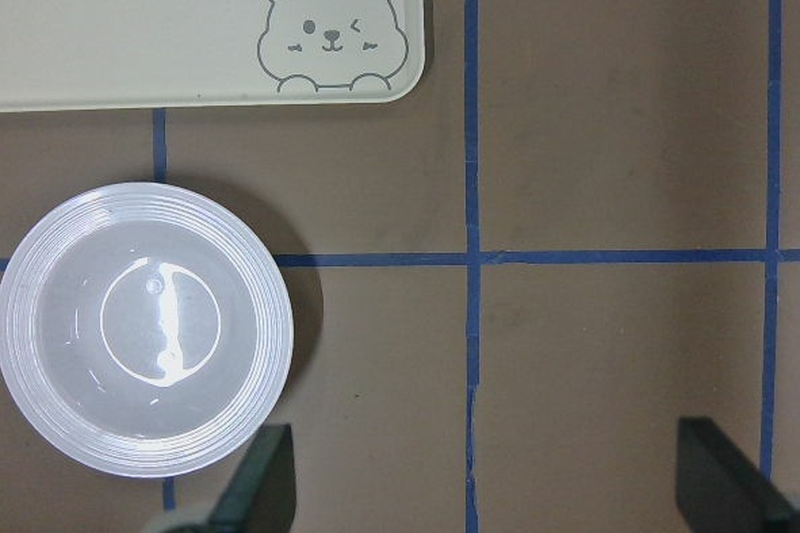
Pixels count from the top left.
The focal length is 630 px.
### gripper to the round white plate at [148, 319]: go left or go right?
Left

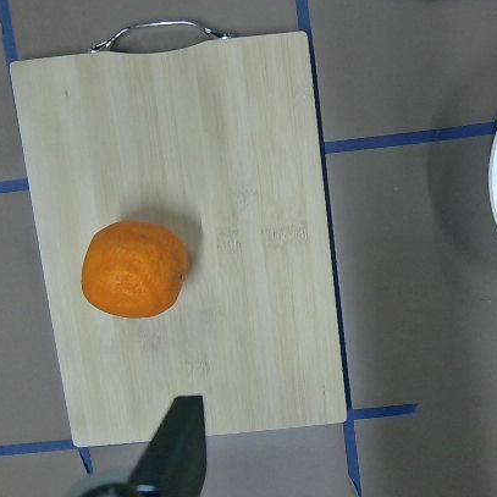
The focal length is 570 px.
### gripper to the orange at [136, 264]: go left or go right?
Left

